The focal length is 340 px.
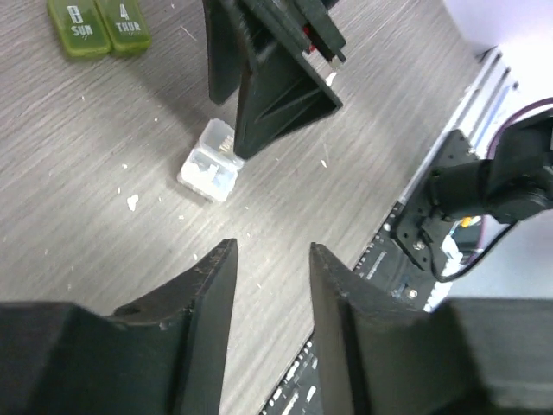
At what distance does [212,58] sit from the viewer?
0.797 feet

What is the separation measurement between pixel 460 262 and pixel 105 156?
418 millimetres

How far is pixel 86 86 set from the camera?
0.243 meters

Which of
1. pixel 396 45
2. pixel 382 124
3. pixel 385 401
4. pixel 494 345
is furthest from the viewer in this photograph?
pixel 396 45

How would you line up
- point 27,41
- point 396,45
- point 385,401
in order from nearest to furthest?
point 385,401, point 27,41, point 396,45

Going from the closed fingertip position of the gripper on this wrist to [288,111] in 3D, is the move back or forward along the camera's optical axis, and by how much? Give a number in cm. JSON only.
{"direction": "forward", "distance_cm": 6.9}

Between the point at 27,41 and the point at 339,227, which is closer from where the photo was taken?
the point at 27,41

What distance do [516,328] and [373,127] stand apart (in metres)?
0.376

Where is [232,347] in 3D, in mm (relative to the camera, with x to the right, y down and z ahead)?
(-36, 113, 274)

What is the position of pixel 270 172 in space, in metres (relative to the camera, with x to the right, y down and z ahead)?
(-0.006, -0.033, 0.311)

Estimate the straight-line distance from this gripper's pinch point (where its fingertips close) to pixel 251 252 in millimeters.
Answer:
146

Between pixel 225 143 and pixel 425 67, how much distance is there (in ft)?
1.078

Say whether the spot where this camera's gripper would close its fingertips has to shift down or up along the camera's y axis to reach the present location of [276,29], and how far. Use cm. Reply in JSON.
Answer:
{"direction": "up", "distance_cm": 10.0}

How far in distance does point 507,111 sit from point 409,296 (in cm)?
38.1

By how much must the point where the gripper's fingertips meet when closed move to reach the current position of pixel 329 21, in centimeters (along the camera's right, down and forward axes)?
(3.1, -11.9, 3.3)

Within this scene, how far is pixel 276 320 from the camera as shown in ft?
0.970

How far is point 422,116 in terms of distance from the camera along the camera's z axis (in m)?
0.432

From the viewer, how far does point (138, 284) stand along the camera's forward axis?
245 millimetres

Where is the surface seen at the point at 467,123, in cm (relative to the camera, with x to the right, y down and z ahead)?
(27.2, -12.2, 48.0)

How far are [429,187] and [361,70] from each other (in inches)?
6.24

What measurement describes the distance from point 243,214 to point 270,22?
0.168 m

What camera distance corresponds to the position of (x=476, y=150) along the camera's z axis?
481mm

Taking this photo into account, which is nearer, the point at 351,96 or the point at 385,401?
the point at 385,401

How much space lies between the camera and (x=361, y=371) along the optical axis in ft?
0.206

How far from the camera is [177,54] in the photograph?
0.280m

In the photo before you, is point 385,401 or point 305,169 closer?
point 385,401

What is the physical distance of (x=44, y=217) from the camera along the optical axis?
22.2 cm
